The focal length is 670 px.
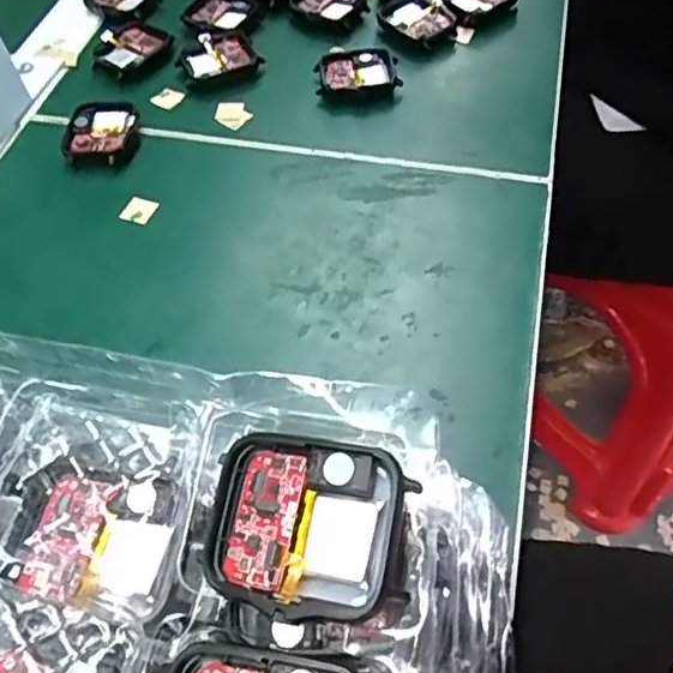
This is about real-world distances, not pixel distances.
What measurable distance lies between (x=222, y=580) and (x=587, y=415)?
104.4 centimetres

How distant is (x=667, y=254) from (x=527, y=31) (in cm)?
30.3

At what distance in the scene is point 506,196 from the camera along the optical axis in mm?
340

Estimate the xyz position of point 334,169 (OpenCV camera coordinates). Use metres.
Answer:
(-0.001, -0.087, 0.351)

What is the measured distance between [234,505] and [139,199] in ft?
0.762

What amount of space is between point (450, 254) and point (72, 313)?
7.15 inches

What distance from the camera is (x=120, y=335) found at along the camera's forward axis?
31.1cm

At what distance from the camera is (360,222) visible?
33.2 cm

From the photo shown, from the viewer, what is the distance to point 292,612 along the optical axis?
14.3 cm

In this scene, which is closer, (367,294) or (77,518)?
(77,518)

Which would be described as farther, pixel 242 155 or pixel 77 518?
pixel 242 155

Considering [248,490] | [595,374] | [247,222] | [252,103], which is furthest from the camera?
[595,374]

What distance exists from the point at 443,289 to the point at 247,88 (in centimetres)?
18.1

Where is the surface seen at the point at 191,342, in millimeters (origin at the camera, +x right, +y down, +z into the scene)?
(-66, 3, 304)

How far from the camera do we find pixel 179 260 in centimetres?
32.8

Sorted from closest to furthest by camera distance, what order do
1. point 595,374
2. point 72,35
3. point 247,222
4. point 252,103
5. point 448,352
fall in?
1. point 448,352
2. point 247,222
3. point 252,103
4. point 72,35
5. point 595,374

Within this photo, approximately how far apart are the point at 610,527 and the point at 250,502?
933mm

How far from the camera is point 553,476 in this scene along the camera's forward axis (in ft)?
3.324

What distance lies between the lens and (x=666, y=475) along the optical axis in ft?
2.921

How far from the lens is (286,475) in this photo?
157 millimetres

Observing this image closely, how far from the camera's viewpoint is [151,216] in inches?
13.45

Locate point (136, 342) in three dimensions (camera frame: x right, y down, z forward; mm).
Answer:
(-92, 3, 308)

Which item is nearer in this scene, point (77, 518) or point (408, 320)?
point (77, 518)
